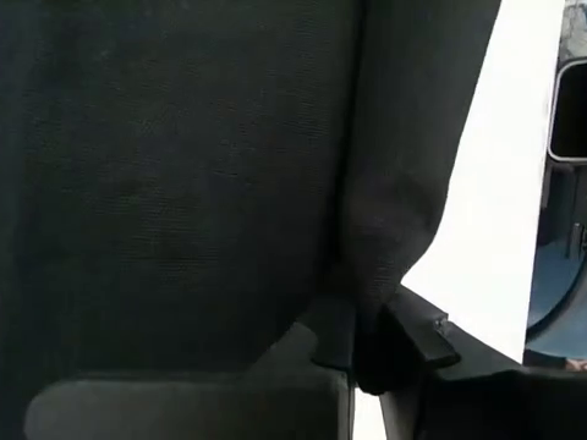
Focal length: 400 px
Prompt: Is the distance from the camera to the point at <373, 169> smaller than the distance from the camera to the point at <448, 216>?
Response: Yes.

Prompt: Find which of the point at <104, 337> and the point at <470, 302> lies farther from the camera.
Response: The point at <470, 302>.

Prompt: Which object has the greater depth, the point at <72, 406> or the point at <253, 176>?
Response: The point at <253, 176>.

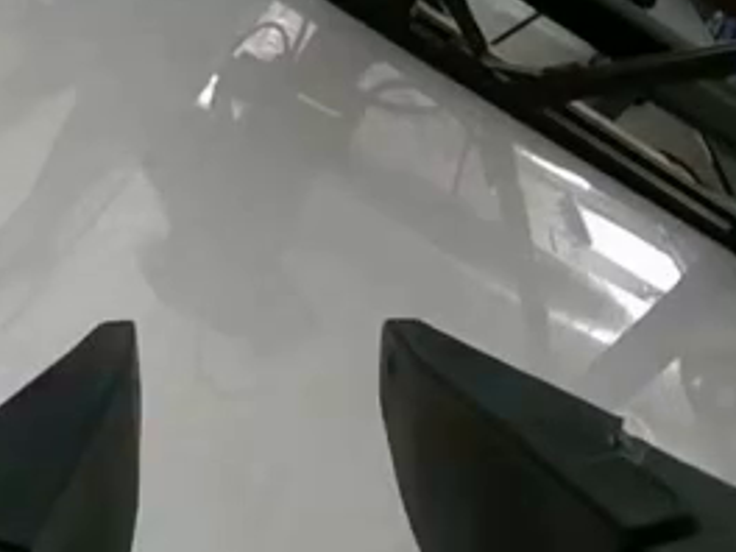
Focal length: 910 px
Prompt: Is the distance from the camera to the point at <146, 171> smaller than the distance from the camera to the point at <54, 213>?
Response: No.

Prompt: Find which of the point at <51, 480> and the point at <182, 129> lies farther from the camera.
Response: The point at <182, 129>.

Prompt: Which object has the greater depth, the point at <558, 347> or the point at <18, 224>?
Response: The point at <558, 347>.

